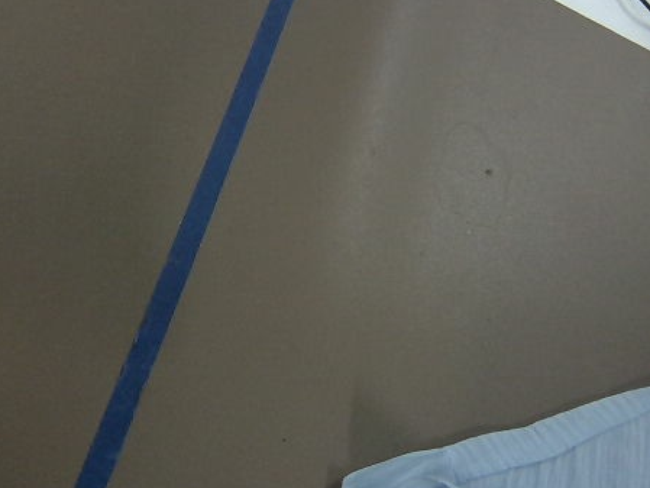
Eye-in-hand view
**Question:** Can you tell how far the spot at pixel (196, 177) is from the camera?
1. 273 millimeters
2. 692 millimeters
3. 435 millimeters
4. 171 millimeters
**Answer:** 1

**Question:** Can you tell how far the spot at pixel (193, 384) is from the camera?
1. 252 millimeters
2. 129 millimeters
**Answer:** 1

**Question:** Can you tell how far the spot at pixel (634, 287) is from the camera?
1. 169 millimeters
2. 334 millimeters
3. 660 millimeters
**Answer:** 2

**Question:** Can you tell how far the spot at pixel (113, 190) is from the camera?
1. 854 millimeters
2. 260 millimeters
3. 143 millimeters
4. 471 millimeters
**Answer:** 2

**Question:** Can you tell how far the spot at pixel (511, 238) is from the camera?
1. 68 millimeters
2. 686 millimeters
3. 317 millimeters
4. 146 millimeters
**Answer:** 3

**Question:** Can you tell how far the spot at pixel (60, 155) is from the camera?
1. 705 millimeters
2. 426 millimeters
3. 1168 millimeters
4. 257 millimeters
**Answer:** 4

